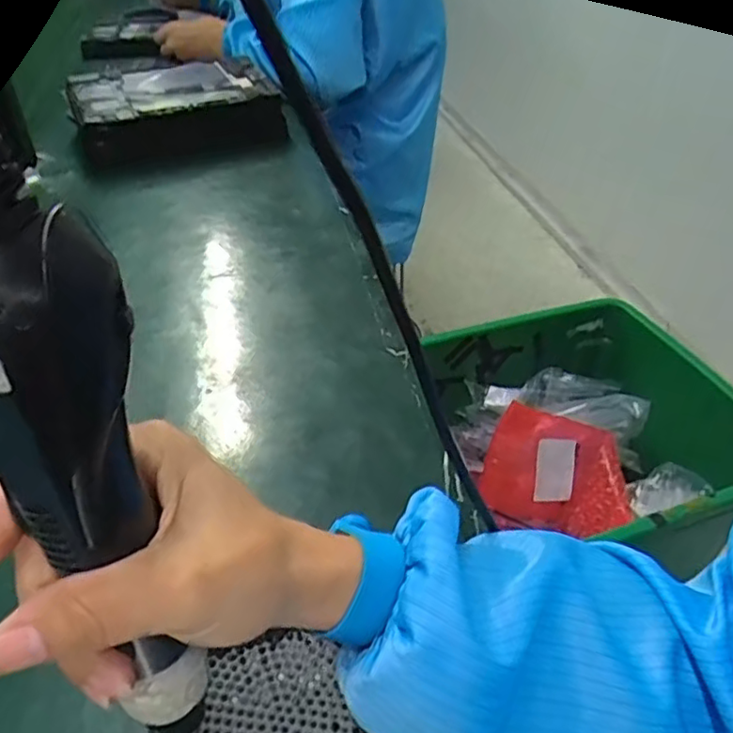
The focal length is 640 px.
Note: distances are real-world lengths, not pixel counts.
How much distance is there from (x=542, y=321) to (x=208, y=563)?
2.020ft

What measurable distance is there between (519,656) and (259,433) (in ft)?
0.808

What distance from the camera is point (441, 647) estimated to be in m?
0.223

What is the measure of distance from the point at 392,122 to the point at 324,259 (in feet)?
1.689

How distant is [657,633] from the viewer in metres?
0.280

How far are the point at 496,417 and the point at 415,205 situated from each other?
1.734 ft

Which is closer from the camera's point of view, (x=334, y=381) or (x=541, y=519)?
(x=334, y=381)

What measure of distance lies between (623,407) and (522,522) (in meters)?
0.167

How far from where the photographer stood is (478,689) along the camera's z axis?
22.5 cm

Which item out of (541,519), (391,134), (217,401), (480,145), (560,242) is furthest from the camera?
(480,145)

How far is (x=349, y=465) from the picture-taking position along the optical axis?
418mm

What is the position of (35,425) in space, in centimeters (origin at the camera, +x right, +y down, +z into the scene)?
(-8.6, 1.5, 16.5)

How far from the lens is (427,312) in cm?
162.4

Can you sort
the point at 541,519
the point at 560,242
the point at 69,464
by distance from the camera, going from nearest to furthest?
the point at 69,464, the point at 541,519, the point at 560,242

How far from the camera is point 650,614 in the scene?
28.5 cm

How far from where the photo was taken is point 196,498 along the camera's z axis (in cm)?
21.7

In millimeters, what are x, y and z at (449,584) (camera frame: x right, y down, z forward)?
(30, 79, 232)

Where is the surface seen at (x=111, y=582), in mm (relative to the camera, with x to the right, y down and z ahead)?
(-76, 64, 189)

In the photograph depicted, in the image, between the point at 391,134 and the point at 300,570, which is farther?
the point at 391,134

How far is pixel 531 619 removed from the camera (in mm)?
249

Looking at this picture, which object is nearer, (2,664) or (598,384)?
(2,664)

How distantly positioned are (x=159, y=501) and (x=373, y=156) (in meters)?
0.932

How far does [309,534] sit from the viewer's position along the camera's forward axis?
25.0 centimetres
